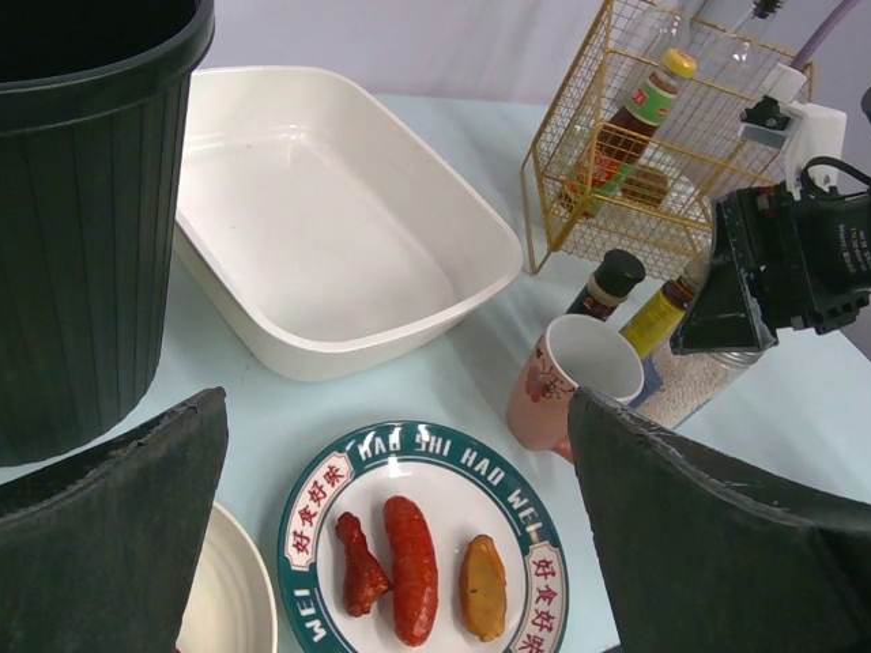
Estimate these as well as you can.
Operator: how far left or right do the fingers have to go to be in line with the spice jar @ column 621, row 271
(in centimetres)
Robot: 19.8 centimetres to the right
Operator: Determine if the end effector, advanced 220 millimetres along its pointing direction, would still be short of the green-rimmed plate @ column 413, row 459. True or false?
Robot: false
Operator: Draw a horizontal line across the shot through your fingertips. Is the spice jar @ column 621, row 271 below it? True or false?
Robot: false
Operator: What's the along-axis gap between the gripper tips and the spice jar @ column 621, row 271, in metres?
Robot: 0.294 metres
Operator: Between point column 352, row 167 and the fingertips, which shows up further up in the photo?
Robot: point column 352, row 167
